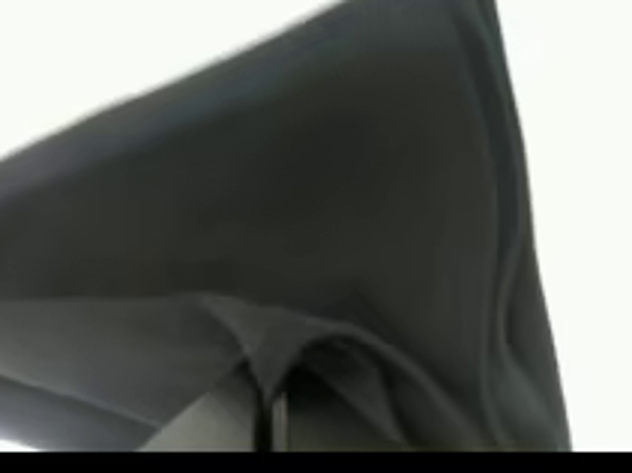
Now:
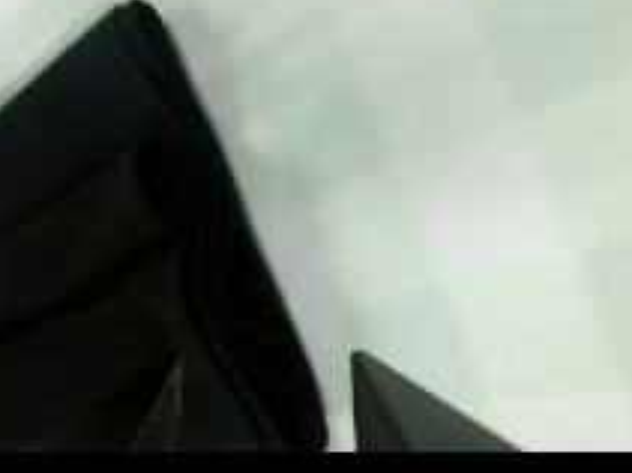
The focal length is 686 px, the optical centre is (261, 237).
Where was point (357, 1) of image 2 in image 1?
out of view
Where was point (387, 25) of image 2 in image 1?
out of view
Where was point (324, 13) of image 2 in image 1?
out of view
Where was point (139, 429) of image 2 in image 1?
on the gripper
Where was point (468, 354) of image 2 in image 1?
out of view
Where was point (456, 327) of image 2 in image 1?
out of view
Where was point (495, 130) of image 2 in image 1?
out of view
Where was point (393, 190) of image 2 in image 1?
out of view
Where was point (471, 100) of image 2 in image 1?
out of view
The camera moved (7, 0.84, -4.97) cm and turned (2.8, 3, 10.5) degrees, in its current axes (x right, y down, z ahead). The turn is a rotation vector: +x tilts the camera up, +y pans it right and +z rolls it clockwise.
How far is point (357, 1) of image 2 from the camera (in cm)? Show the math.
Same point in image 1: out of view, so can't triangulate
Depth by eye ≈ 20.8 cm
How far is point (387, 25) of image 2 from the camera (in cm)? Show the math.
Same point in image 1: out of view, so can't triangulate
Depth by eye ≈ 20.5 cm
